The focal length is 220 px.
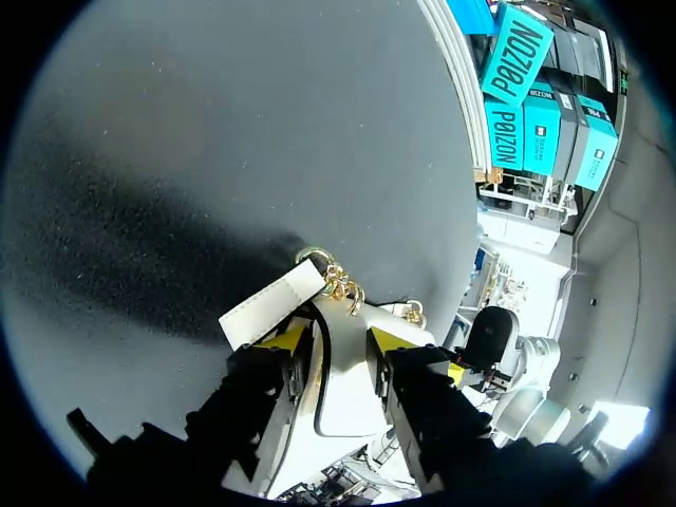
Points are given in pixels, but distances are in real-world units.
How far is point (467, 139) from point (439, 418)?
0.446 metres

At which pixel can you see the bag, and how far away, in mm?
(343, 394), 106 mm

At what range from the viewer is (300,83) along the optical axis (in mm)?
94

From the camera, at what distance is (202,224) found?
8.1 cm

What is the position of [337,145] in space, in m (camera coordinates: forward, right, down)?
(0.124, 0.000, -0.064)

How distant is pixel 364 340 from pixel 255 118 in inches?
5.09

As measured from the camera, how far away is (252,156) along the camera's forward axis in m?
0.090

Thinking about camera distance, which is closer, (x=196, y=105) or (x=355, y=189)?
(x=196, y=105)

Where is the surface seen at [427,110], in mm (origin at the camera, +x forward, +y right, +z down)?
(200, 101, -160)

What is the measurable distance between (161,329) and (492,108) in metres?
0.919

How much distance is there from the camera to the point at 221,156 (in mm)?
79

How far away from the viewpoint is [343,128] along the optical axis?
124 millimetres

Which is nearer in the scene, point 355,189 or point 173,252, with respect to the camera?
point 173,252

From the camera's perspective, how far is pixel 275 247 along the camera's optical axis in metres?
0.111

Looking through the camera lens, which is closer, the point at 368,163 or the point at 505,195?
the point at 368,163

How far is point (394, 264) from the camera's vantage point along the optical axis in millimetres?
210

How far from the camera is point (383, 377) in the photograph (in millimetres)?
83

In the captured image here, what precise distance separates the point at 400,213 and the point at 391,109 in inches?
3.70
